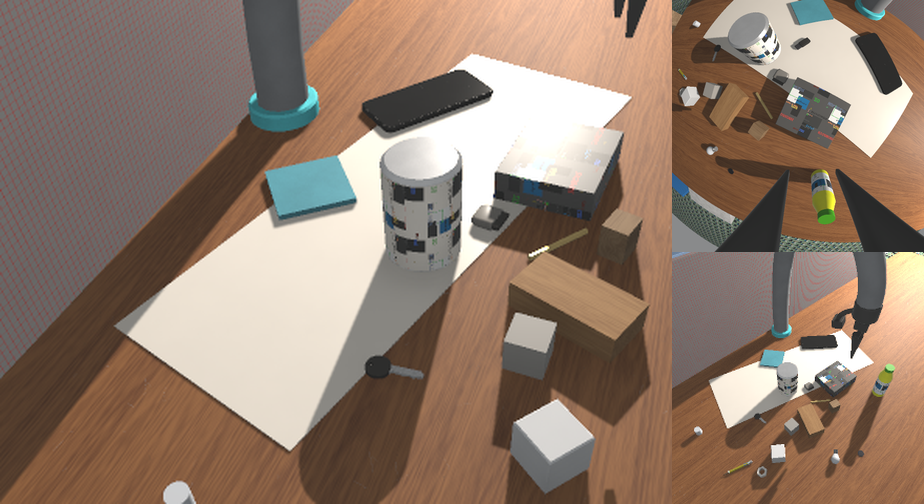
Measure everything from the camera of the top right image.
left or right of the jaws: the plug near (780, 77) Left
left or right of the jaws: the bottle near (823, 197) Right
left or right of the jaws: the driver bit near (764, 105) Left
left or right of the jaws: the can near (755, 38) Left
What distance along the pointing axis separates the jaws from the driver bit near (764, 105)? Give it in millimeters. 173 millimeters
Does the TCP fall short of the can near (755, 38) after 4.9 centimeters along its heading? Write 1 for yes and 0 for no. 1
